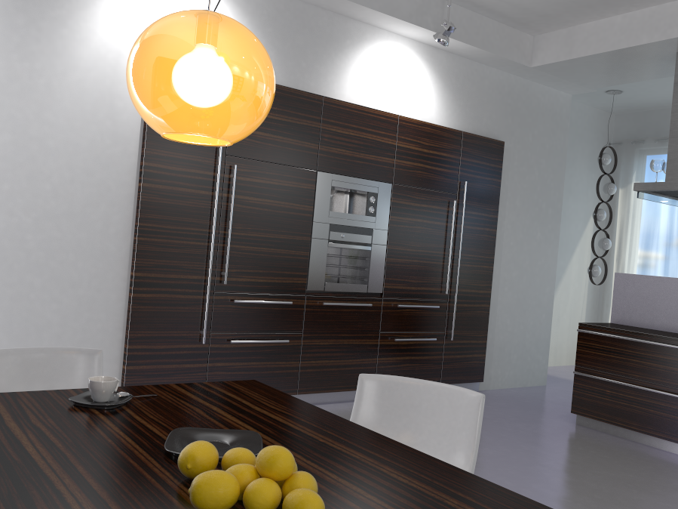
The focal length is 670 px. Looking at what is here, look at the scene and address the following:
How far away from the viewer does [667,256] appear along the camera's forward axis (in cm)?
848

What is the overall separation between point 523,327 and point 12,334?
493 centimetres

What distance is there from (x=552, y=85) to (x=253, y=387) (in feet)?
18.9

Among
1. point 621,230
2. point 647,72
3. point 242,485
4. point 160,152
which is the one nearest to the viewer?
point 242,485

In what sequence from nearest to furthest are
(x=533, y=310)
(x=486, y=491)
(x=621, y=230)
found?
(x=486, y=491)
(x=533, y=310)
(x=621, y=230)

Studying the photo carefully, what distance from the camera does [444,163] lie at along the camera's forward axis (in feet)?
20.2

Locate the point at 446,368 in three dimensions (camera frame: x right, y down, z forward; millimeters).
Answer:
(1023, 1076, 6336)

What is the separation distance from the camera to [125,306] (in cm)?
457

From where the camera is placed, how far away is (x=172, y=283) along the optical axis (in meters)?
4.69

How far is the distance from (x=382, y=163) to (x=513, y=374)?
2.81m

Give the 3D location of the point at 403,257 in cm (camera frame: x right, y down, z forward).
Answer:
(57, 2, 593)

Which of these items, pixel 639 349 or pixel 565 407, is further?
pixel 565 407

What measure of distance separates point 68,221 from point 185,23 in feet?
10.4

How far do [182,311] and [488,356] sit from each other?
11.0ft

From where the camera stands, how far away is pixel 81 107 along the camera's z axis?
4331 mm

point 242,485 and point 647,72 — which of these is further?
point 647,72

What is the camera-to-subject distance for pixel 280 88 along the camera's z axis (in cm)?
510

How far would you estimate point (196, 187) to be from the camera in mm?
4757

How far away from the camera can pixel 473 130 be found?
6446 millimetres

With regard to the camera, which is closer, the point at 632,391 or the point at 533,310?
the point at 632,391

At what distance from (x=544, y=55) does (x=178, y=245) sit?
3919 mm

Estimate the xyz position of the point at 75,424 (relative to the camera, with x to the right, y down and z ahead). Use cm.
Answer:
(-68, 44, 173)

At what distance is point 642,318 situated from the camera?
5.65 m
